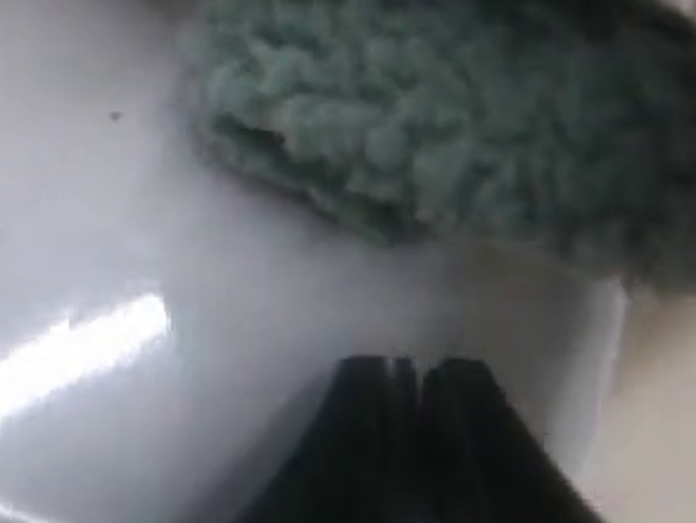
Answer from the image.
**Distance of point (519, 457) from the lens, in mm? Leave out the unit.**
96

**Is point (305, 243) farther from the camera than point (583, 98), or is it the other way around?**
point (305, 243)

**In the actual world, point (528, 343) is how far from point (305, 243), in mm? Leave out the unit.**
29

